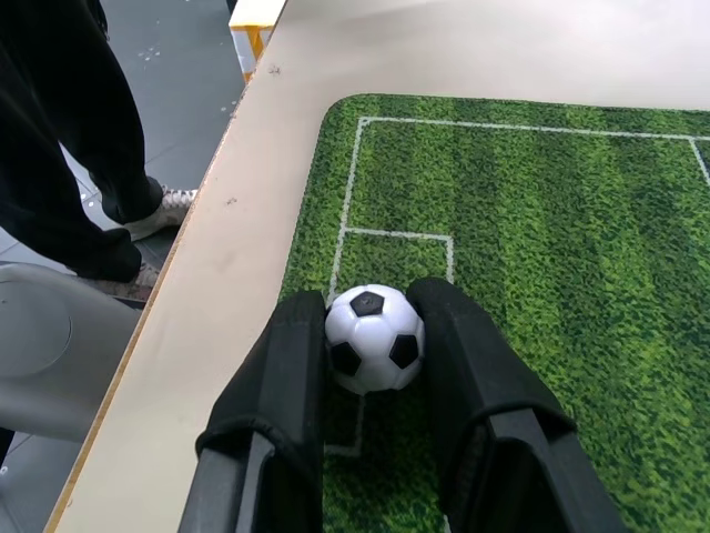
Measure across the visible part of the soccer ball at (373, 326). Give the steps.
Real size: about 2.0 cm
Opposite edges: (368, 286), (383, 389)
Size in pixels = sqrt((383 - 368)^2 + (389 - 286)^2) = 104 px
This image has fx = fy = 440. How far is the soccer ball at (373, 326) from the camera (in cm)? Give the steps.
Distance = focal length * real size / size in pixels = 440 * 2.0 / 104 = 8.5 cm
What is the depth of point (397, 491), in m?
0.08
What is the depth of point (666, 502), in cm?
8.2
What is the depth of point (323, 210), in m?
0.12
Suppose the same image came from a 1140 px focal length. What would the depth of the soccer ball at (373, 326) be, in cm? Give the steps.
Distance = focal length * real size / size in pixels = 1140 * 2.0 / 104 = 21.9 cm
